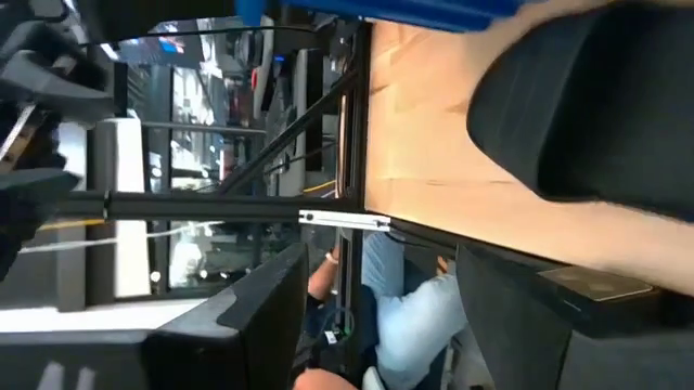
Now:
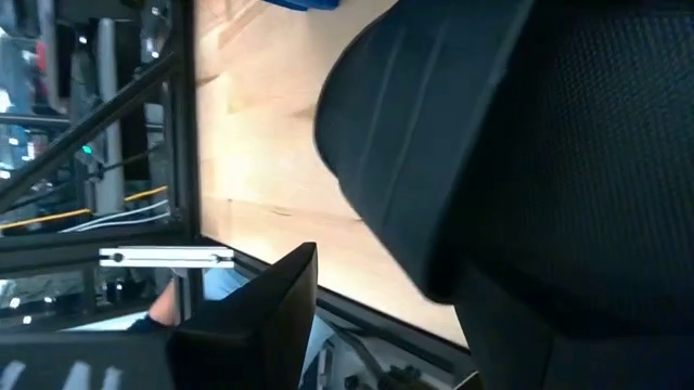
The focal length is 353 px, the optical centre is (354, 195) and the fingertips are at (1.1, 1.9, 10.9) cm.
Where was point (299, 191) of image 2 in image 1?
[450, 165]
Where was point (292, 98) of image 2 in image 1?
[447, 98]
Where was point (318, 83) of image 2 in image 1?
[470, 85]
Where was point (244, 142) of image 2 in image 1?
[406, 134]
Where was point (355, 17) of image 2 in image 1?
[502, 36]
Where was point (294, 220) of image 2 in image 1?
[444, 188]
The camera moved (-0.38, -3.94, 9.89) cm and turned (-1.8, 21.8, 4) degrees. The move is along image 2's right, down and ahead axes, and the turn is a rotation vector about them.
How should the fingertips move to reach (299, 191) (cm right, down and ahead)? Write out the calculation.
In image 1: (450, 165)
Lens distortion: small
With the camera's turn undone = (450, 165) rotated by (1.8, -21.8, -4) degrees = (311, 153)
Disparity in y = 153 - 191 = -38 px
Pixels from centre = 153 - 195 = -42 px
Depth = (focal length * move down - pixels from centre * move ahead) / disparity = (353 * (-3.94) - (-42) * 9.89) / (-38) = (-1390.82 - (-415.38)) / (-38) = -975.44 / (-38) = 25.7 cm
Right of the camera = (x - centre x) * depth / focal length = (299 - 354) * 25.7 / 353 = -4.0 cm
Down from the camera = (y - centre y) * depth / focal length = (191 - 195) * 25.7 / 353 = -0.3 cm
From the fingertips = (right, down, depth) - fingertips = (-4.0, -0.3, 25.7) - (1.1, 1.9, 10.9) = (-5.1, -2.2, 14.8) cm
Would closing now pinch that exact spot? no
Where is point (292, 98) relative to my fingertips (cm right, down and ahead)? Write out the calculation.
In image 1: (447, 98)
Lens distortion: small, but the shift is too small to rely on once the turn is undone
Depth ≈ 26.0 cm
Right of the camera = (x - centre x) * depth / focal length = (292 - 354) * 26.0 / 353 = -4.6 cm
Down from the camera = (y - centre y) * depth / focal length = (98 - 195) * 26.0 / 353 = -7.1 cm
From the fingertips = (right, down, depth) - fingertips = (-4.6, -7.1, 26.0) - (1.1, 1.9, 10.9) = (-5.7, -9.0, 15.1) cm
Would closing now pinch that exact spot? no
